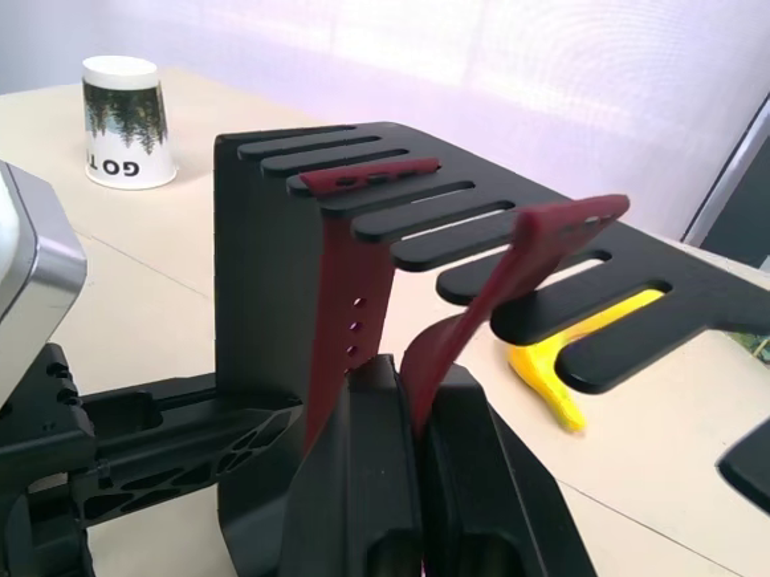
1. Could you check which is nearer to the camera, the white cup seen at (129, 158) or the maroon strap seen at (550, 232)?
The maroon strap
